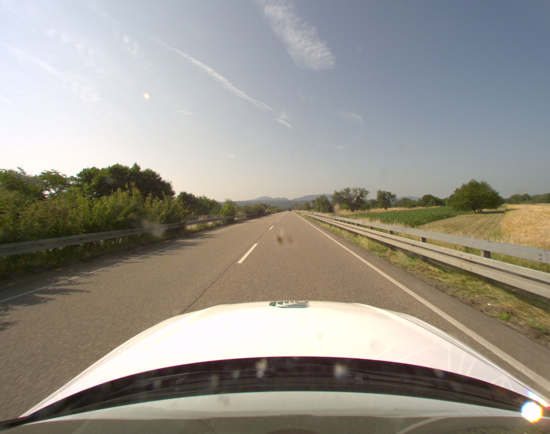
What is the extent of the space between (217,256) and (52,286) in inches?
159

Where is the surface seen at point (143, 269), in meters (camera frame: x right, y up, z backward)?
(-3.47, -1.37, -6.69)

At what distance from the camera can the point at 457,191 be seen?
65094mm

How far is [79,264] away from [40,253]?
0.97 m

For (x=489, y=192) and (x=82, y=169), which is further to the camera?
(x=489, y=192)

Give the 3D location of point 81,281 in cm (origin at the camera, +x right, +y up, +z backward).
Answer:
(-434, -142, -577)

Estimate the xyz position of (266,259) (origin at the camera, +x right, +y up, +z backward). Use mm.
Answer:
(-243, -1281, -7609)

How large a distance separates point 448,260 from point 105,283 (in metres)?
7.16

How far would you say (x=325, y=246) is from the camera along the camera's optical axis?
983 centimetres

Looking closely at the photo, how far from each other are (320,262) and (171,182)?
158ft

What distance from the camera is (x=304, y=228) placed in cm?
1851

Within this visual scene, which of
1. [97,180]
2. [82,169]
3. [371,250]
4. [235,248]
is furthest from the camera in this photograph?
[82,169]

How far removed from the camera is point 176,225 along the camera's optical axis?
51.2 ft

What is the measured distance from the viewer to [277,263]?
7.00 meters

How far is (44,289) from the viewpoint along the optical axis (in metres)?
5.18

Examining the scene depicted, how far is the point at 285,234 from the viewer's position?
1449cm

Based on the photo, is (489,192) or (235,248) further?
(489,192)

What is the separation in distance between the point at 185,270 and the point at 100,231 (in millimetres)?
5111

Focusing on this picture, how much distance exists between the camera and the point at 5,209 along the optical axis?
6.60m

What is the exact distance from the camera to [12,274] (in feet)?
21.1

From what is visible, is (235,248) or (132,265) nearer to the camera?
(132,265)

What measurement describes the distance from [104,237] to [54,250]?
6.28ft

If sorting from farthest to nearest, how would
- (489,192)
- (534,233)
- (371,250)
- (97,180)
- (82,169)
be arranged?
(489,192) → (82,169) → (97,180) → (534,233) → (371,250)
